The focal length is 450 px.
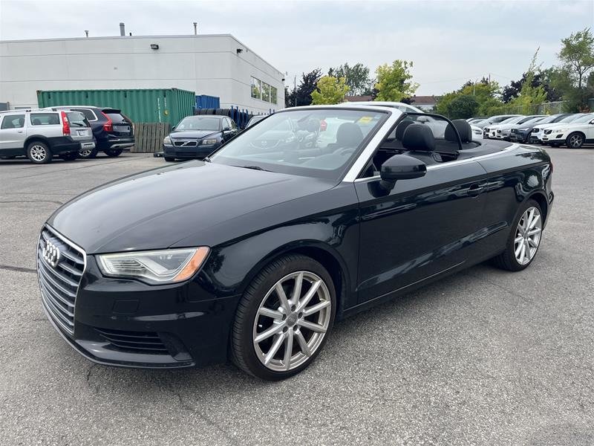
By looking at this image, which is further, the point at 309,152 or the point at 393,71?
the point at 393,71

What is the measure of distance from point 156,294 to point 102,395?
30.2 inches

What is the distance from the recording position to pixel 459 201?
3506 mm

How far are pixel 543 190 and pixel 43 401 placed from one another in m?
4.48

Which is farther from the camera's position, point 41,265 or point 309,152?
point 309,152

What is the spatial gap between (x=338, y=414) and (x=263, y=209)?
3.69 ft

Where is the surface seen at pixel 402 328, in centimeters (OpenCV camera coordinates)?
(75, 75, 323)

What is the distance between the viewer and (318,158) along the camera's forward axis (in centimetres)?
317

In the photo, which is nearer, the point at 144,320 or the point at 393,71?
the point at 144,320

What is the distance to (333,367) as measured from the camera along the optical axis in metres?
2.73

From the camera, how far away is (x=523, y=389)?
254cm

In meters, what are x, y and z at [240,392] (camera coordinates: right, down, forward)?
(-0.31, 0.93, 2.47)

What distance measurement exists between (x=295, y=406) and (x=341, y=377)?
0.38 meters

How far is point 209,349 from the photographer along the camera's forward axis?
2.27 m

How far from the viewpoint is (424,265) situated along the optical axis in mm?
3311

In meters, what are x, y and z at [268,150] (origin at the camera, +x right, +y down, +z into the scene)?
(-0.23, -0.57, 3.57)

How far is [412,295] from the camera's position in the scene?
3.81 m

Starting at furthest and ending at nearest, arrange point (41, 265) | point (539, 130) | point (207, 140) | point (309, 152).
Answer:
point (539, 130) → point (207, 140) → point (309, 152) → point (41, 265)

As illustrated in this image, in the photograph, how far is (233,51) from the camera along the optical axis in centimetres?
2991

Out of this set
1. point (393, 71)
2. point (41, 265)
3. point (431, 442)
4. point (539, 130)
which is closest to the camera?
point (431, 442)

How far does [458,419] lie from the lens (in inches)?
89.7

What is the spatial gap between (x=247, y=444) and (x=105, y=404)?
0.82 metres

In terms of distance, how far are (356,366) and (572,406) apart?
3.78 feet
